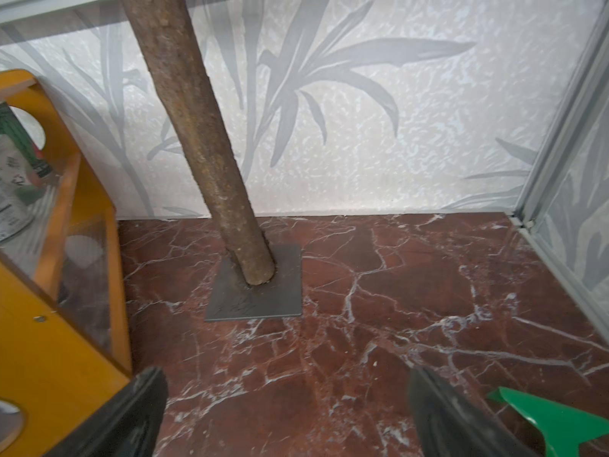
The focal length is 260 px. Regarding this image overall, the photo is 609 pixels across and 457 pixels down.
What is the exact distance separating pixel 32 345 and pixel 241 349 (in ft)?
0.671

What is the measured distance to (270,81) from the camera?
17.42 inches

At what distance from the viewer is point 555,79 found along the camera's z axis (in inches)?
15.93

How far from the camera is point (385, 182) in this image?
526 millimetres

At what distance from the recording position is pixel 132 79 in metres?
0.454

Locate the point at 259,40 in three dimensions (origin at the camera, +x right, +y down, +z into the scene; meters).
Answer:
(-0.074, -0.281, 0.410)

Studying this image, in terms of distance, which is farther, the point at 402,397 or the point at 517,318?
the point at 517,318

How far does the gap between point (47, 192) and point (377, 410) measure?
0.560 m

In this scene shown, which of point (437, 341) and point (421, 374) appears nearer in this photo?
point (421, 374)

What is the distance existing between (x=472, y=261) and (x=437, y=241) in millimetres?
56

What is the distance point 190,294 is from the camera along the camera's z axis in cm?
40.7

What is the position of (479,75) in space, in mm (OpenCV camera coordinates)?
(262, -215, 411)

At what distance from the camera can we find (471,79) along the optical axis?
41.4 cm

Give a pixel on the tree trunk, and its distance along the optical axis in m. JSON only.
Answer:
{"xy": [202, 158], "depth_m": 0.274}

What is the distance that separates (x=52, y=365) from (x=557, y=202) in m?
0.718

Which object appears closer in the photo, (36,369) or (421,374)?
(421,374)

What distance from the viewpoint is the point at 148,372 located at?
83 mm

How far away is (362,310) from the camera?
0.361 meters
